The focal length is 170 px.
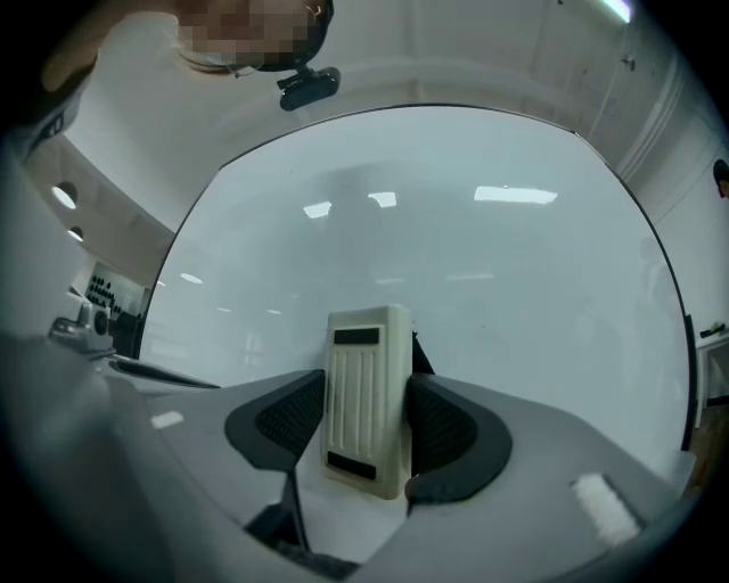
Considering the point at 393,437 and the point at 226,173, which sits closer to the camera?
the point at 393,437

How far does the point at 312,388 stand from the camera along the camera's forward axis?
0.085m

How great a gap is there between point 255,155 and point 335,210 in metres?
0.458

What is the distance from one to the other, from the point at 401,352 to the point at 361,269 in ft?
0.309

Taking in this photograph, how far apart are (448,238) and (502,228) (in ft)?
0.204

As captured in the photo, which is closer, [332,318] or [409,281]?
[332,318]

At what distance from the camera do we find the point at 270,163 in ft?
1.049

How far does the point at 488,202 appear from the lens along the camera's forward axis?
6.16 inches

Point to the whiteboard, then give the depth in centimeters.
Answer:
[455,228], 15.8 centimeters

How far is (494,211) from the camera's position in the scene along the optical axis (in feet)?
0.496

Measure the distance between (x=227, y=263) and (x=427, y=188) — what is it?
0.980 feet

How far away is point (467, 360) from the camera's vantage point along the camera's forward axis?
11.6 cm

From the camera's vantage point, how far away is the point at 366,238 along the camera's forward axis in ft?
0.575

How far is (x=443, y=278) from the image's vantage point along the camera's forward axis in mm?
144

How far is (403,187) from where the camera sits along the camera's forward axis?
0.188 m

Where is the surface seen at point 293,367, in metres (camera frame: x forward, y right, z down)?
(0.145, -0.067, 0.073)

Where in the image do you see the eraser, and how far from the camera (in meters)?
[368,393], 0.084 meters

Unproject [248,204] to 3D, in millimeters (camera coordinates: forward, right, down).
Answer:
(268, -219, -159)

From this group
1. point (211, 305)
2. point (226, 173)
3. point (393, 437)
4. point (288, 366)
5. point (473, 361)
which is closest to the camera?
point (393, 437)
